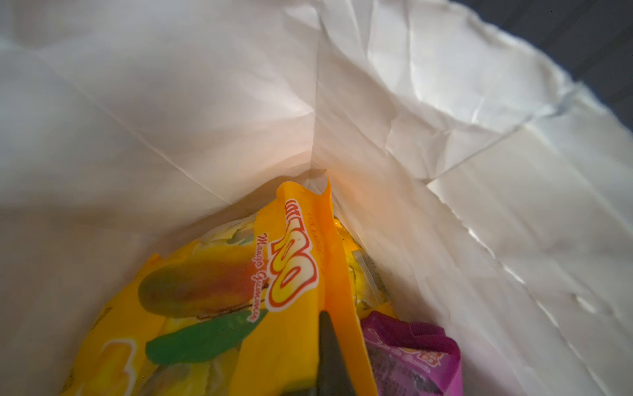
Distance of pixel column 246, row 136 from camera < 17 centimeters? yes
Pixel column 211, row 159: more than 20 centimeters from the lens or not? no
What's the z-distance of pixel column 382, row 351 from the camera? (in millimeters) Looks like 139 millimeters.
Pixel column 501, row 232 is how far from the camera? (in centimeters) Somewhere near 7.2 centimeters.
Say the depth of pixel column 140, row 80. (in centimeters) That's 6.7 centimeters.
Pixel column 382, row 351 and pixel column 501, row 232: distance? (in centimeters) Approximately 10.6 centimeters.
